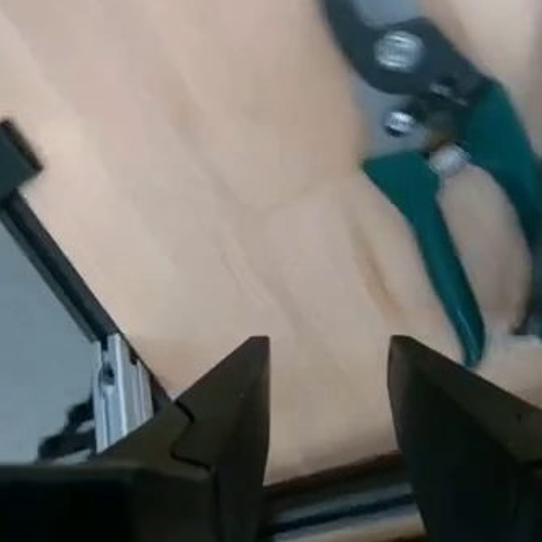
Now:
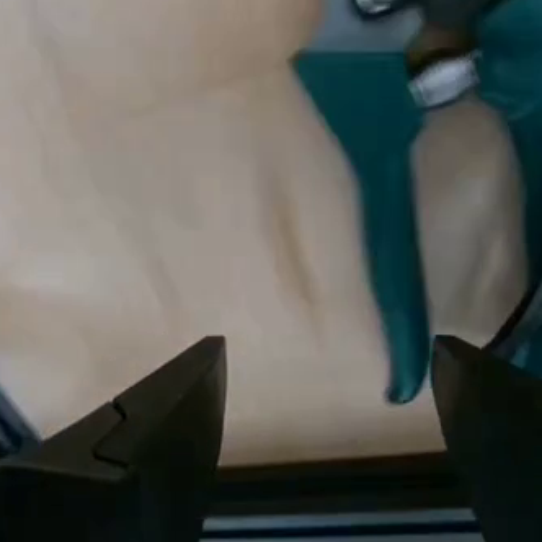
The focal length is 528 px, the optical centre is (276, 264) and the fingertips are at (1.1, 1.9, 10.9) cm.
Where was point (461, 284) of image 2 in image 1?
[496, 281]
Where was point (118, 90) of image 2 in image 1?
[259, 198]
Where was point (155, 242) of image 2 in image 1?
[288, 290]
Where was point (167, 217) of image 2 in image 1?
[294, 272]
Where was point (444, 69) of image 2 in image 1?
[448, 153]
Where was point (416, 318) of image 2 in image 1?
[470, 310]
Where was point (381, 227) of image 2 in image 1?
[433, 252]
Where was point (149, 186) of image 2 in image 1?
[281, 254]
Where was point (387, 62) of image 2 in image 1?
[414, 156]
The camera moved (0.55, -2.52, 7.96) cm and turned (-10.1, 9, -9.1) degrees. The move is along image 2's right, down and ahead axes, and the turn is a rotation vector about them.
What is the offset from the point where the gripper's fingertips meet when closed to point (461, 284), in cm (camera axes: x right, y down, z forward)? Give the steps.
Match in image 1: (496, 281)
Lens distortion: small
Corrected for the turn = (496, 281) rotated by (10.1, -9, 9.1) degrees = (407, 216)
Shift in y = 216 - 284 = -68 px
Pixels from centre = 216 - 264 = -48 px
Depth = (focal length * move down - pixels from centre * move ahead) / shift = (528 * (-2.52) - (-48) * 7.96) / (-68) = (-1330.56 - (-382.08)) / (-68) = -948.48 / (-68) = 13.9 cm
Right of the camera = (x - centre x) * depth / focal length = (461 - 276) * 13.9 / 528 = 4.9 cm
Down from the camera = (y - centre y) * depth / focal length = (284 - 264) * 13.9 / 528 = 0.5 cm
Offset = (right, down, depth) - fingertips = (4.9, 0.5, 13.9) - (1.1, 1.9, 10.9) = (3.8, -1.4, 3.0) cm
Between the fingers? no
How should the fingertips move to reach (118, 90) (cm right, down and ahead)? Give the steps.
Match in image 1: (259, 198)
Lens distortion: small
Corrected for the turn = (259, 198) rotated by (10.1, -9, 9.1) degrees = (192, 90)
Shift in x = 192 - 118 = 74 px
Pixels from centre = 192 - 276 = -84 px
Depth = (focal length * move right - pixels from centre * move ahead) / shift = (528 * 0.55 - (-84) * 7.96) / 74 = (290.4 - (-668.64)) / 74 = 959.04 / 74 = 13.0 cm
Right of the camera = (x - centre x) * depth / focal length = (118 - 276) * 13.0 / 528 = -3.9 cm
Down from the camera = (y - centre y) * depth / focal length = (90 - 264) * 13.0 / 528 = -4.3 cm
Offset = (right, down, depth) - fingertips = (-3.9, -4.3, 13.0) - (1.1, 1.9, 10.9) = (-5.0, -6.2, 2.1) cm
Between the fingers? no
